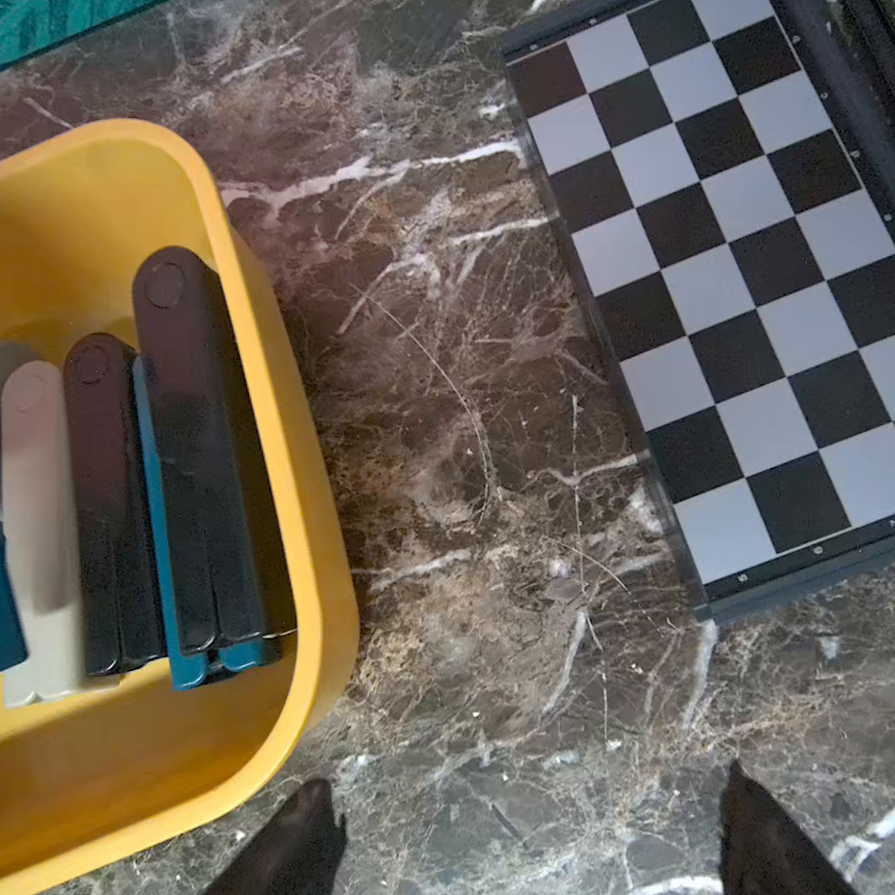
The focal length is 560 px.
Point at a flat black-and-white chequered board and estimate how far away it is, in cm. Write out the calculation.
Location: (758, 278)
Endpoints: (604, 338), (893, 219)
Size in the image = sqrt((893 - 604)^2 + (338 - 219)^2) = 313 px
True size ≈ 11.7 cm
Depth = focal length * true size / size in the image = 560 * 11.7 / 313 = 20.9 cm
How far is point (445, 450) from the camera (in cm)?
25.7
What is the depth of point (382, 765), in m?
0.236
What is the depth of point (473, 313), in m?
0.267
